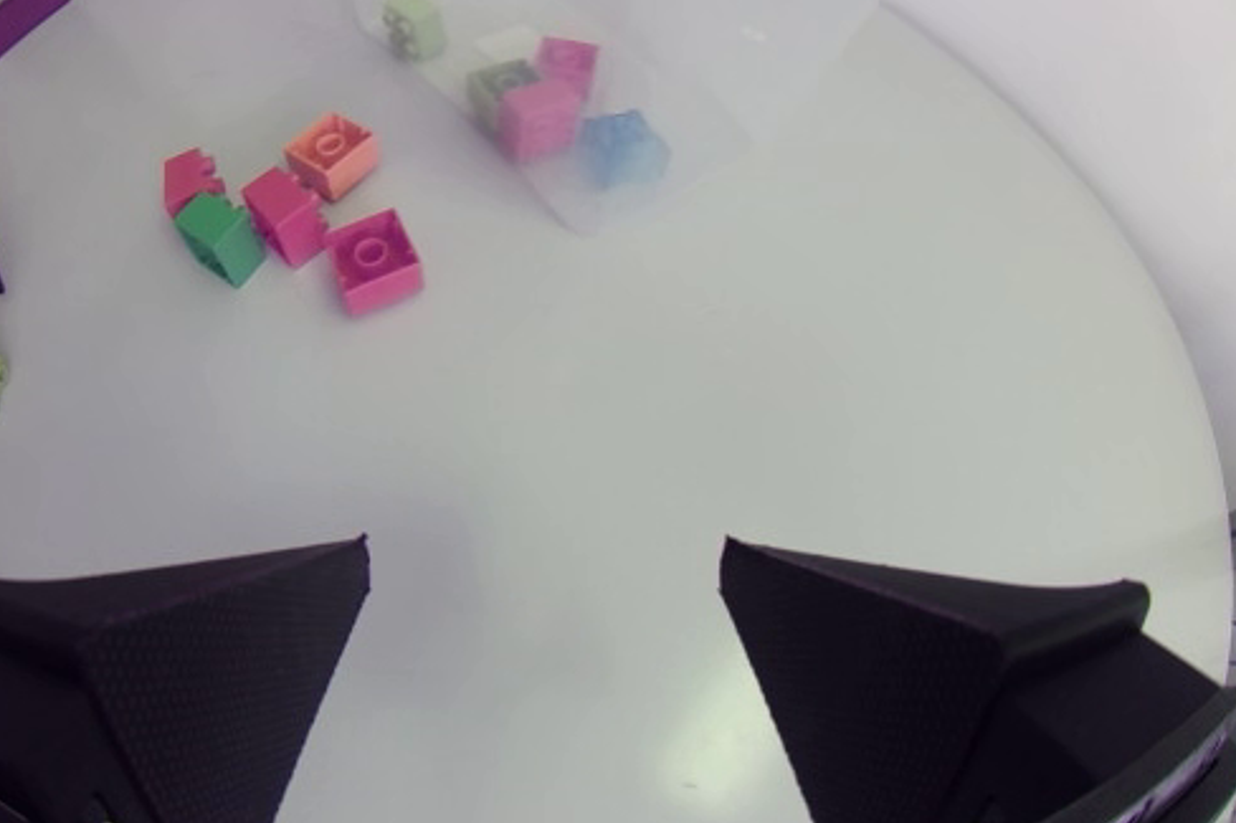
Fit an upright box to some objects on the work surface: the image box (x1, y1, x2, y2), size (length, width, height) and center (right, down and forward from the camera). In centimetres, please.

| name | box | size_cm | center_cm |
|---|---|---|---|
| green toy brick | [175, 192, 266, 289] | [3.4, 2.3, 3.2] | [-16.3, -7.0, 19.2] |

